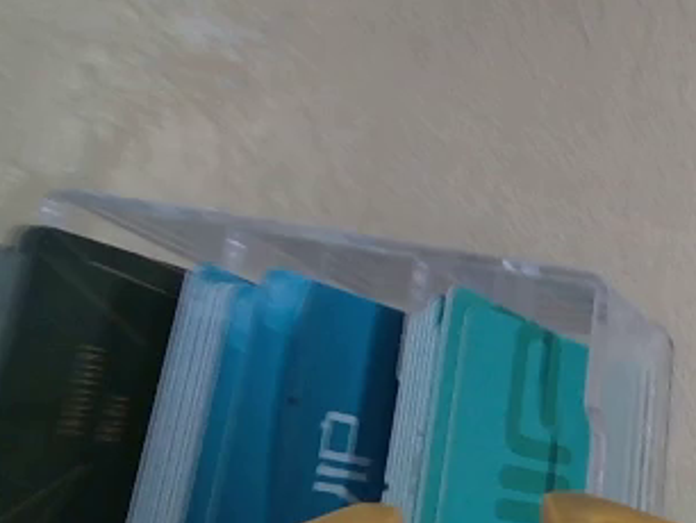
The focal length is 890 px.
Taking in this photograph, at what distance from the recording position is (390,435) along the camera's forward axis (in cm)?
16.5

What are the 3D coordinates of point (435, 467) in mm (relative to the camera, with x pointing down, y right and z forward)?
(34, 15, 149)

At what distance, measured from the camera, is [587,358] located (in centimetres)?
16.7

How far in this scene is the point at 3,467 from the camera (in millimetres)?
143

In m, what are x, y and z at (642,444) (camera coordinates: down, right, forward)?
(0.040, 0.064, 0.188)

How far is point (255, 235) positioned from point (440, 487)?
5.4cm

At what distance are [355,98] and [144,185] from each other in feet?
0.192

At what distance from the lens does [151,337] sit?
0.159 metres

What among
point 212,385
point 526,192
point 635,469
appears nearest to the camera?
point 212,385

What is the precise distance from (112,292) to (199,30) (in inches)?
4.40

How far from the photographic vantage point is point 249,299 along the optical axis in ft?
0.490

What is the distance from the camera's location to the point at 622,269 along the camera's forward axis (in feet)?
0.664

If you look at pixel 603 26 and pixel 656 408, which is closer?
pixel 656 408

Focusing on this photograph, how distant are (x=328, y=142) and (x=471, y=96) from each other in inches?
1.51

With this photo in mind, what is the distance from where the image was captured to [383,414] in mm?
165

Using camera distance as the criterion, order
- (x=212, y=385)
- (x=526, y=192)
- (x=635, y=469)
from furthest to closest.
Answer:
(x=526, y=192) → (x=635, y=469) → (x=212, y=385)

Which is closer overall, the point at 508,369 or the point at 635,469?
the point at 508,369

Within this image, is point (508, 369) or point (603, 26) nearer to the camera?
point (508, 369)

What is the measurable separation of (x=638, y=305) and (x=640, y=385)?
0.063ft

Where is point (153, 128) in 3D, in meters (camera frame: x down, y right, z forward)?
(-0.035, -0.050, 0.239)

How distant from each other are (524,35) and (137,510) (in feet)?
0.489

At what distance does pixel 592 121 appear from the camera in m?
0.214

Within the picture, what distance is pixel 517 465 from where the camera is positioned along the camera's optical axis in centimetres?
15.9
